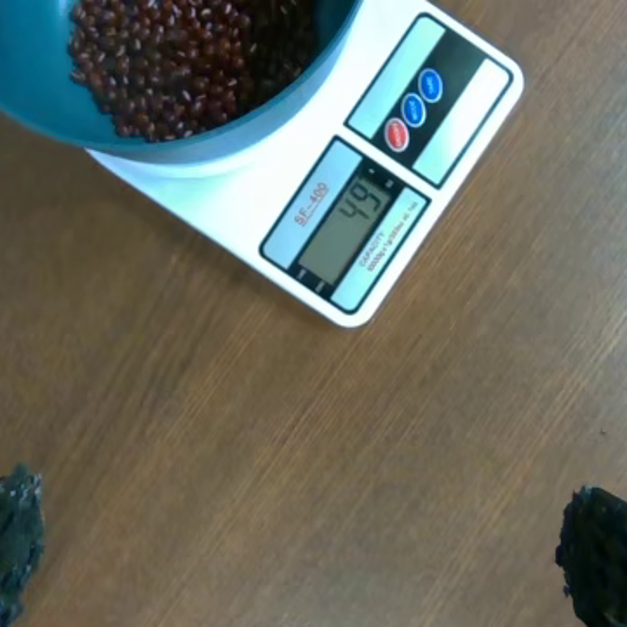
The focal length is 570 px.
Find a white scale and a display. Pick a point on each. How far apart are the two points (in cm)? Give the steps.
White scale: pixel (323, 202), depth: about 27.0 cm
Display: pixel (338, 237), depth: about 27.0 cm
Difference across the image: about 1.8 cm
Depth difference = 27.0 - 27.0 = 0.0 cm
Distance = sqrt(difference across the image^2 + depth difference^2) = sqrt(1.8^2 + 0.0^2) = 1.8 cm
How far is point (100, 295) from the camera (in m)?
0.30
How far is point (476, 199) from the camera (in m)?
0.28
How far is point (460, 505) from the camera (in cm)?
27.3
